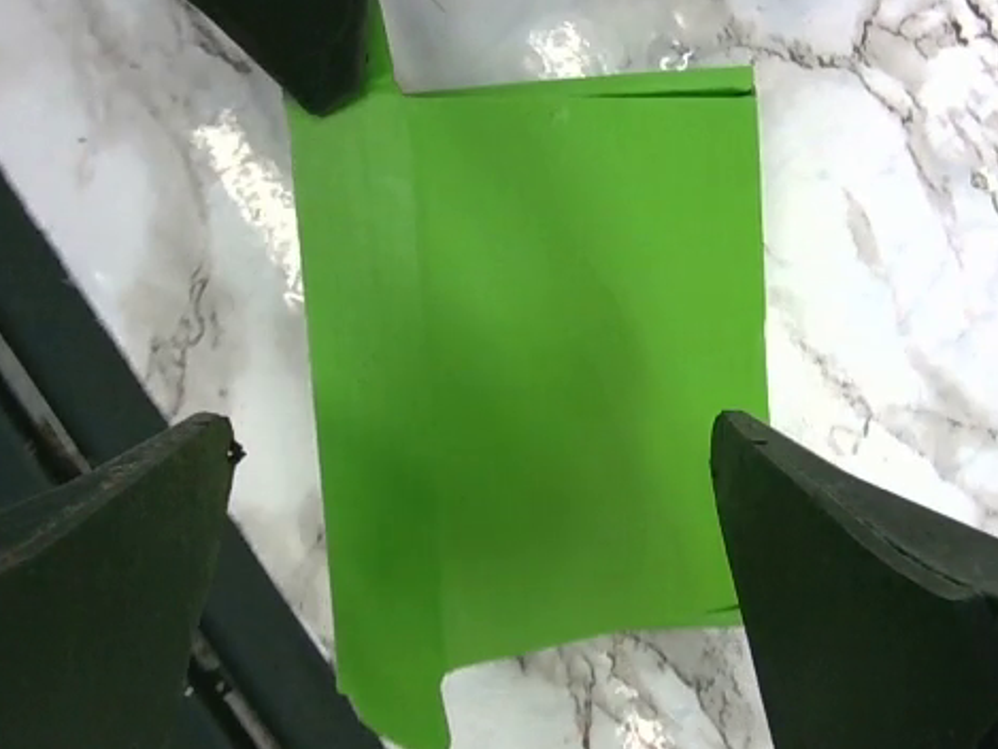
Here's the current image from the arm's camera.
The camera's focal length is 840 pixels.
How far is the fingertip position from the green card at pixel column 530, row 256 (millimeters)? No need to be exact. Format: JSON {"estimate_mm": 46}
